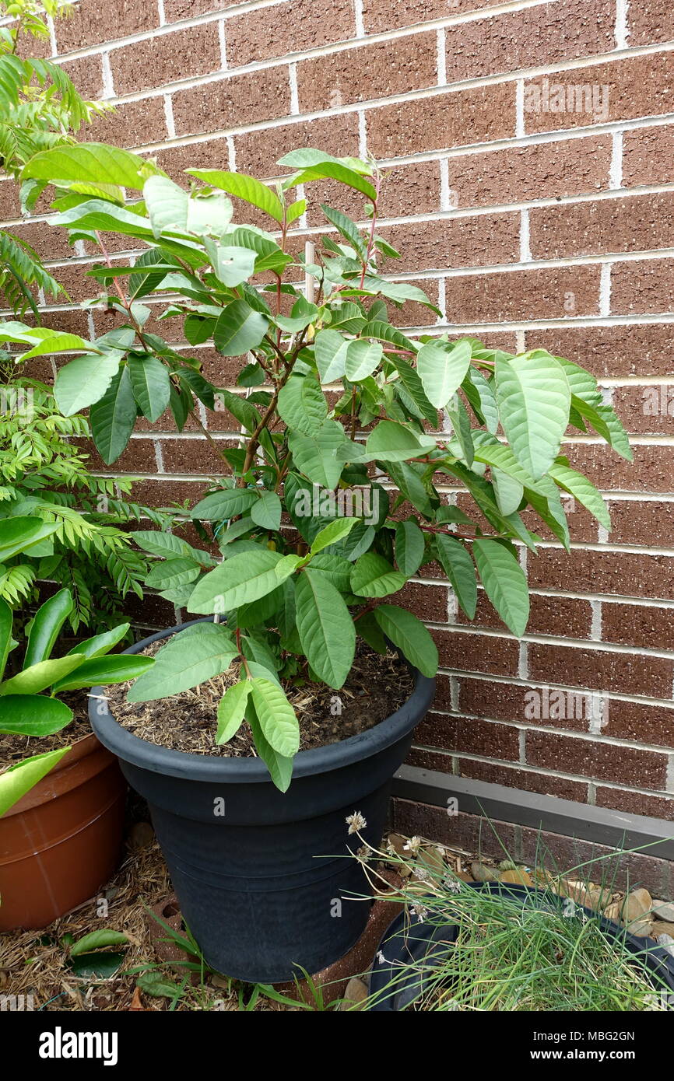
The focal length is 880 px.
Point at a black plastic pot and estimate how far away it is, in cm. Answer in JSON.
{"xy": [268, 840], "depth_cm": 106.7}
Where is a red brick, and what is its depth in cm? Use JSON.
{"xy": [529, 172], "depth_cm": 117.9}
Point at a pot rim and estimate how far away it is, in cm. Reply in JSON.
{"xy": [251, 765], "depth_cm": 98.5}
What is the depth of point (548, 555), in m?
1.28
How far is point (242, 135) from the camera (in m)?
1.35
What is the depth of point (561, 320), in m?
1.21
